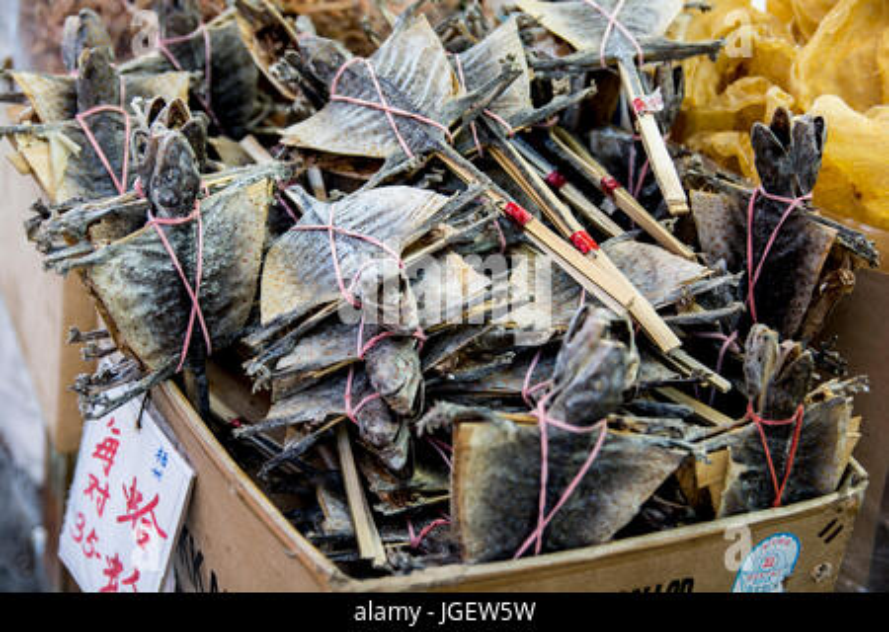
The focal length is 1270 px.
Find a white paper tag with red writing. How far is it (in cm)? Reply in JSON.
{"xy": [123, 504], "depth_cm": 73.6}
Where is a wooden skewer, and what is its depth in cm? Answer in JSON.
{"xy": [583, 265], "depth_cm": 71.6}
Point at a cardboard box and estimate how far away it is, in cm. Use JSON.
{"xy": [639, 561], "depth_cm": 61.7}
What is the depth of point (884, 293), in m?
0.77
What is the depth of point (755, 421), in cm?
65.6
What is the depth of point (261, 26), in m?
0.91
